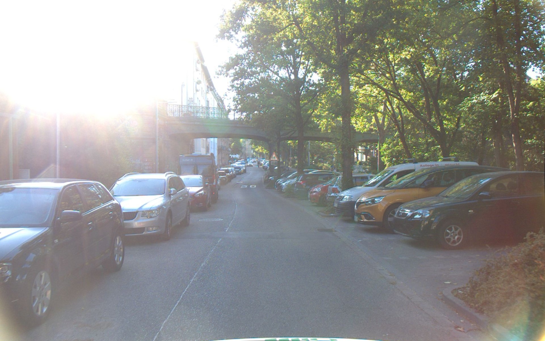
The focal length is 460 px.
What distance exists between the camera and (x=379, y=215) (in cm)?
1150

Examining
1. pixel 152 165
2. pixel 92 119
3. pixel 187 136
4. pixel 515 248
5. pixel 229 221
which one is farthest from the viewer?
pixel 187 136

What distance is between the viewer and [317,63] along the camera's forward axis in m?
20.5

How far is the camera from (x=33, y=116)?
1956 centimetres

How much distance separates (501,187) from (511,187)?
540 mm

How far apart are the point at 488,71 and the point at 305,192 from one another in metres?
12.3

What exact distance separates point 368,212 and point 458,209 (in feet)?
9.59

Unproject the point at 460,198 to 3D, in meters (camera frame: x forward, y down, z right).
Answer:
(9.31, 0.60, 3.73)

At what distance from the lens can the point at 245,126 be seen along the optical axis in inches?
1956

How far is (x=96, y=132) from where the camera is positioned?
64.1 feet

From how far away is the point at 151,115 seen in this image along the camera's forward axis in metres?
38.9

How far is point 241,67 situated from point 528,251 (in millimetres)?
26035

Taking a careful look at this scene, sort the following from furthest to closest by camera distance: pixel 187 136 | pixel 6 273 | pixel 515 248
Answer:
pixel 187 136, pixel 515 248, pixel 6 273

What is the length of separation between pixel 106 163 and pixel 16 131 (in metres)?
8.17

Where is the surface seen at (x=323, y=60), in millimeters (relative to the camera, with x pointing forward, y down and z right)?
(17069, -3790, 1733)

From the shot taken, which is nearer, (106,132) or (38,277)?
(38,277)

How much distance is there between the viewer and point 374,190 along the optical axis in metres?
12.2

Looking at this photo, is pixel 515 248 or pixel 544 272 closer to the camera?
pixel 544 272

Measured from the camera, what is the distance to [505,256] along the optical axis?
5.15 meters

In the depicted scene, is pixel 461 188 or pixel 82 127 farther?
pixel 82 127

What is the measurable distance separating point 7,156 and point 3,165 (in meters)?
0.37

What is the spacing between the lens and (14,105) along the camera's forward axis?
58.6 feet

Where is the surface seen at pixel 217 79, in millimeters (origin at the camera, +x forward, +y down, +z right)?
(28542, -5250, -3710)
